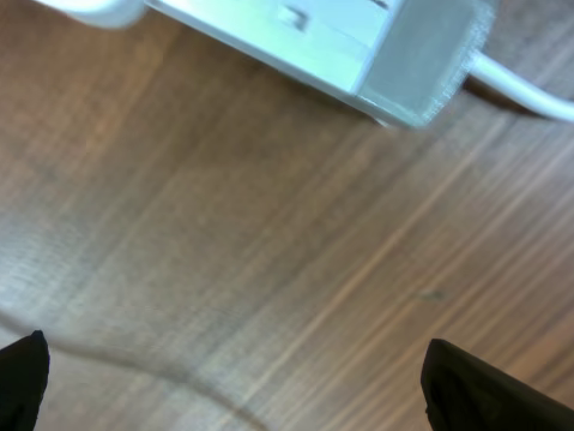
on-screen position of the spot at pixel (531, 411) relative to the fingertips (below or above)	below
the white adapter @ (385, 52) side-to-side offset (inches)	right by 1.9
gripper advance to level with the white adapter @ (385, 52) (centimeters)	6.1
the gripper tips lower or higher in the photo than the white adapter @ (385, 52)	lower
